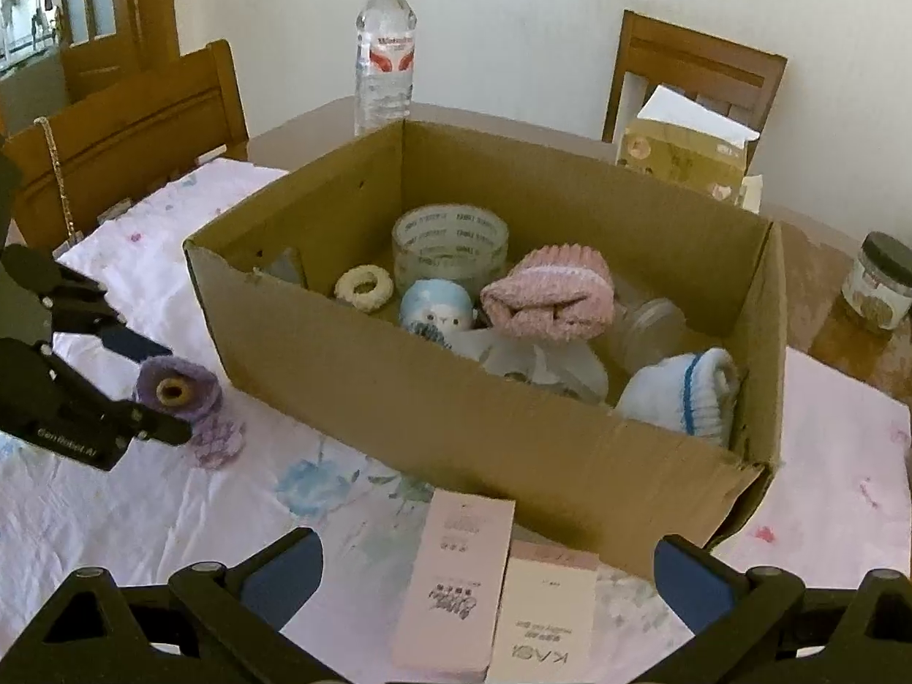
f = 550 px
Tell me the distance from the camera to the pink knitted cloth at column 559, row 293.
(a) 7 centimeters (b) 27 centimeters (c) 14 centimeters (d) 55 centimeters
(b) 27 centimeters
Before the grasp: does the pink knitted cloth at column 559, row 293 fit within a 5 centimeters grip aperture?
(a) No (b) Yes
(a) No
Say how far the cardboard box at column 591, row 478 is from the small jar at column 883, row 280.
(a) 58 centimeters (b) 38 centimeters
(b) 38 centimeters
